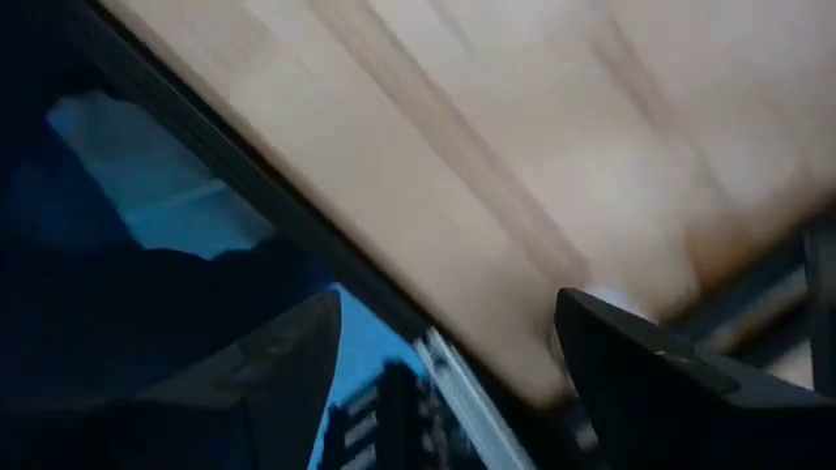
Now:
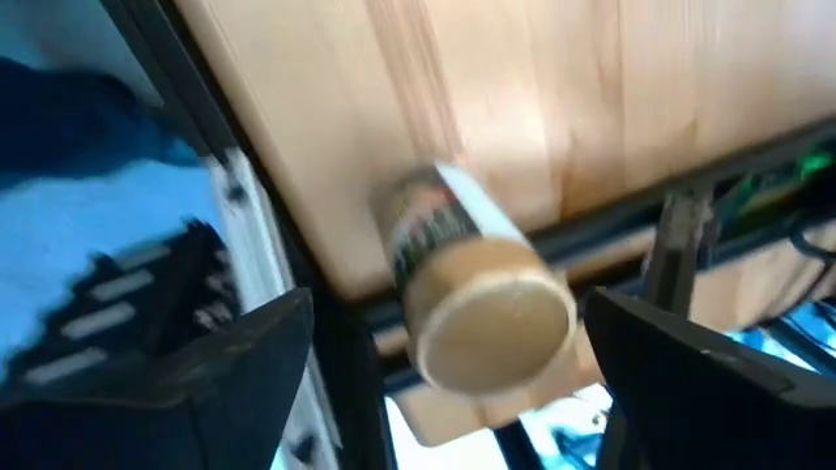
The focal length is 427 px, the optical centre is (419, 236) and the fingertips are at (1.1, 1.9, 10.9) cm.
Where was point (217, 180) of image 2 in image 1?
[423, 355]
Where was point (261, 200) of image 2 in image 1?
[456, 359]
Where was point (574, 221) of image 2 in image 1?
[714, 294]
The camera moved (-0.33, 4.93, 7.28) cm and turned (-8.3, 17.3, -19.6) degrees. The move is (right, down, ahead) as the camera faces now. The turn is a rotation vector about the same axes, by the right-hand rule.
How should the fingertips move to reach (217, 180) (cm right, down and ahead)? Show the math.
Same point in image 1: (423, 355)
Lens distortion: small
Without the rotation = (423, 355) rotated by (8.3, -17.3, 19.6) degrees = (263, 268)
Parallax in y = 268 − 180 = 88 px
Pixels from centre = 268 − 236 = 32 px
Depth = (focal length × move down − pixels from centre × move ahead) / parallax = (427 × 4.93 − 32 × 7.28) / 88 = (2105.11 − 232.96) / 88 = 1872.15 / 88 = 21.3 cm
Right of the camera = (x − centre x) × depth / focal length = (217 − 419) × 21.3 / 427 = -10.1 cm
Down from the camera = (y − centre y) × depth / focal length = (180 − 236) × 21.3 / 427 = -2.8 cm
Offset = (right, down, depth) − fingertips = (-10.1, -2.8, 21.3) − (1.1, 1.9, 10.9) = (-11.2, -4.7, 10.4) cm
Is that point where the fingertips would close? no
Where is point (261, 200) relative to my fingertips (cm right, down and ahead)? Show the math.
Same point in image 1: (456, 359)
Lens distortion: small
Without the rotation = (456, 359) rotated by (8.3, -17.3, 19.6) degrees = (295, 281)
Parallax in y = 281 − 200 = 81 px
Pixels from centre = 281 − 236 = 45 px
Depth = (focal length × move down − pixels from centre × move ahead) / parallax = (427 × 4.93 − 45 × 7.28) / 81 = (2105.11 − 327.6) / 81 = 1777.51 / 81 = 21.9 cm
Right of the camera = (x − centre x) × depth / focal length = (261 − 419) × 21.9 / 427 = -8.1 cm
Down from the camera = (y − centre y) × depth / focal length = (200 − 236) × 21.9 / 427 = -1.8 cm
Offset = (right, down, depth) − fingertips = (-8.1, -1.8, 21.9) − (1.1, 1.9, 10.9) = (-9.2, -3.7, 11.0) cm
Is that point where the fingertips would close? no
